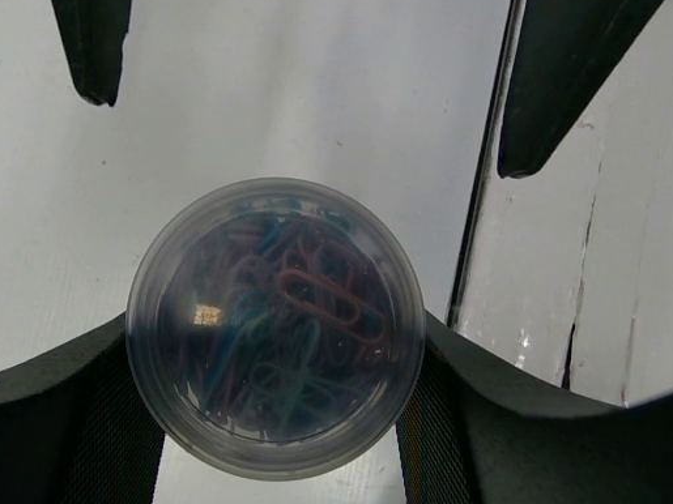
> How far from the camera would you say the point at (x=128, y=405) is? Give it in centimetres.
about 10.3 cm
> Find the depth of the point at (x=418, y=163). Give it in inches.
about 15.8 in
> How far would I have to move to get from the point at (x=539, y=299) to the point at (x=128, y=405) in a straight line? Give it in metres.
about 0.365 m
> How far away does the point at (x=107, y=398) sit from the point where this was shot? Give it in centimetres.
about 9.2 cm
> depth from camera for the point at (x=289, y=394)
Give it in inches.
about 3.9 in
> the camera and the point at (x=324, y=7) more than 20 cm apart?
yes
